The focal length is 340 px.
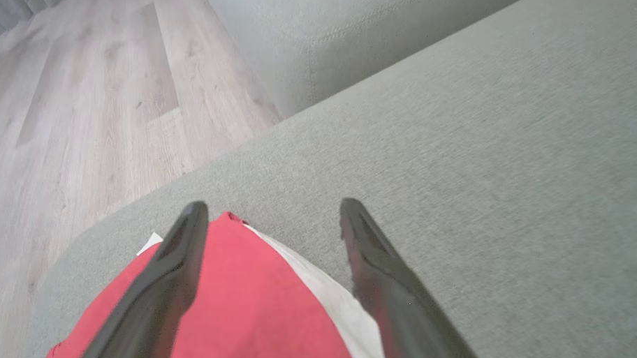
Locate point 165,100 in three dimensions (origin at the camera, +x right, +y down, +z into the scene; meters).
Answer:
(-0.533, -0.278, 1.136)

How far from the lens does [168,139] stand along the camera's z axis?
3.253ft

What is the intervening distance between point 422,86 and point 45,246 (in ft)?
3.341

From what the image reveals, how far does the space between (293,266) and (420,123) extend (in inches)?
6.54

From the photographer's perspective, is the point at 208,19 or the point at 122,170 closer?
the point at 122,170

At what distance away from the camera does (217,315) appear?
0.150 m

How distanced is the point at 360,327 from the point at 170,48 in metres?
1.522

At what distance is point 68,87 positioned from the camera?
1434 millimetres

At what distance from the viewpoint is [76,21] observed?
2.088 metres

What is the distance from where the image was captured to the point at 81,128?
3.857 feet

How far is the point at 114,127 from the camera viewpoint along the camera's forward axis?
1.112 meters

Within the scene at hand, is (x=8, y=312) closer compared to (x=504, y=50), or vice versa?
(x=504, y=50)

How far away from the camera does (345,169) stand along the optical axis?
277 mm

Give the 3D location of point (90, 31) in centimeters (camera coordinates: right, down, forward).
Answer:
(-136.0, -89.3, 186.0)

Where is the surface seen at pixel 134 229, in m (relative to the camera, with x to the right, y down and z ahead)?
(-0.181, 0.051, 0.316)

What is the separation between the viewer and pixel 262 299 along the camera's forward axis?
0.524 ft

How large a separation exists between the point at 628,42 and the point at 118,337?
1.253ft

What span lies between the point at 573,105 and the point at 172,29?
1.650 meters

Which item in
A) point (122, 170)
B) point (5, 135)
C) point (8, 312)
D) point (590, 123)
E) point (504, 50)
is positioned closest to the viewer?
point (590, 123)

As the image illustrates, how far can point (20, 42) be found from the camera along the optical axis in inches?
86.24

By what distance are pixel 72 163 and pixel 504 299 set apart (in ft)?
4.142

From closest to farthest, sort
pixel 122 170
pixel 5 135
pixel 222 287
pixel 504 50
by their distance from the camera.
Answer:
pixel 222 287 → pixel 504 50 → pixel 122 170 → pixel 5 135

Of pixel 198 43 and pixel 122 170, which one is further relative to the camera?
pixel 198 43
